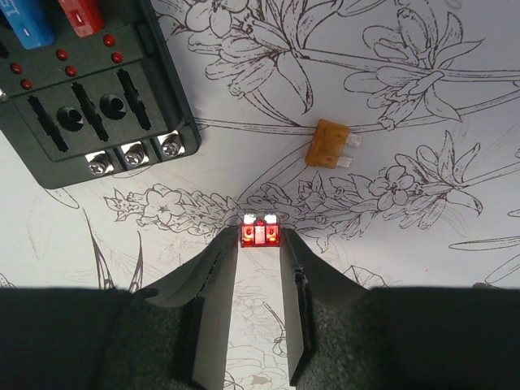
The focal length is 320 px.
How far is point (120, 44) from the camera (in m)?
0.090
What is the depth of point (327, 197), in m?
0.142
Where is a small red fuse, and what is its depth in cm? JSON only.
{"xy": [260, 231], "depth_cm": 14.6}
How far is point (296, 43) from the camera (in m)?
0.109
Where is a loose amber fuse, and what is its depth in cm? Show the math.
Location: (328, 144)
Opposite edges: (326, 167), (342, 125)
Size in the image = √((342 − 326)² + (167 − 125)²) = 45 px
True size ≈ 1.8 cm
Distance from the camera = focal length × true size ÷ size in the image = 320 × 1.8 ÷ 45 = 12.8 cm
